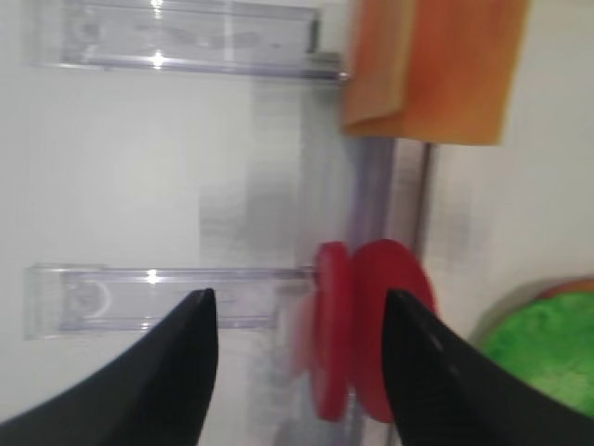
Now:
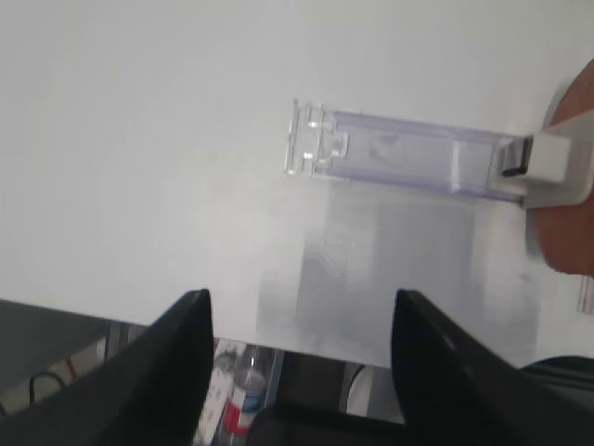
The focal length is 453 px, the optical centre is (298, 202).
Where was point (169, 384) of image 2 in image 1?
on the gripper
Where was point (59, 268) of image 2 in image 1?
out of view
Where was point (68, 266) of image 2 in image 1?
out of view
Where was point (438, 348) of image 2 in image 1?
on the gripper
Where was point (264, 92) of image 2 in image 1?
out of view
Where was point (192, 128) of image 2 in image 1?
out of view
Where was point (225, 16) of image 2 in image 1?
out of view
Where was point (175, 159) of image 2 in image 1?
out of view
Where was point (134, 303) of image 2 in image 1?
out of view
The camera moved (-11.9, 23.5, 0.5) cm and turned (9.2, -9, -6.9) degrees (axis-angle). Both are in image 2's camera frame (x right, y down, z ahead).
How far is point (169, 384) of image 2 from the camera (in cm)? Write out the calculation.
Same point in image 1: it moves with the camera, so can't triangulate
Depth ≈ 8.8 cm
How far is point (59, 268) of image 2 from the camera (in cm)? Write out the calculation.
Same point in image 1: out of view, so can't triangulate
Depth ≈ 24.8 cm
